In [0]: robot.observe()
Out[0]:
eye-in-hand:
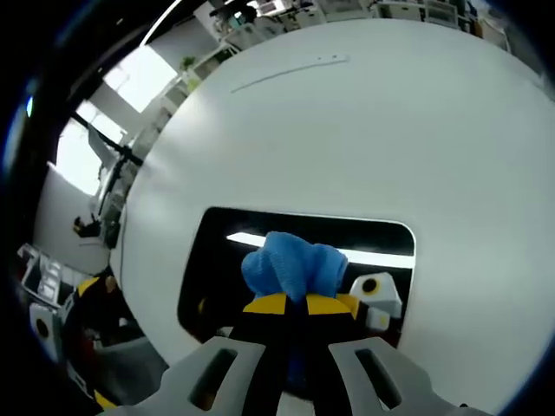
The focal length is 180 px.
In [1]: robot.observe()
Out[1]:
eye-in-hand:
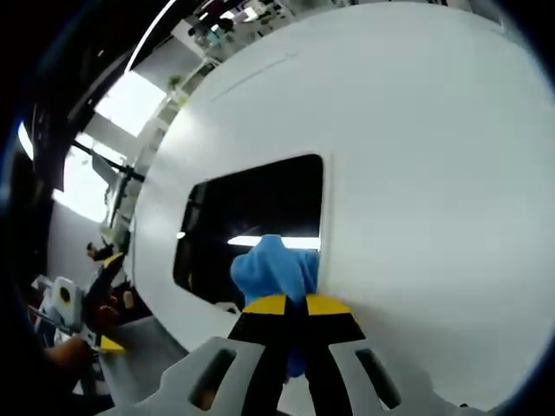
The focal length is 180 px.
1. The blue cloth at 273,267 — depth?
110 mm
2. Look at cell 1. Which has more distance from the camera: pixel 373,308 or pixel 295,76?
Pixel 295,76
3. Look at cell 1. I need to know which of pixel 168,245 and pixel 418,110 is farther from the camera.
Pixel 168,245
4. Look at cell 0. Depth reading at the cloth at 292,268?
109 mm
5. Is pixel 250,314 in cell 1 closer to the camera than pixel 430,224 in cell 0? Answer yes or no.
Yes
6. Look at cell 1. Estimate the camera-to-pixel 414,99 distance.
132 mm
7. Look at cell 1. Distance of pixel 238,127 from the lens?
277 mm
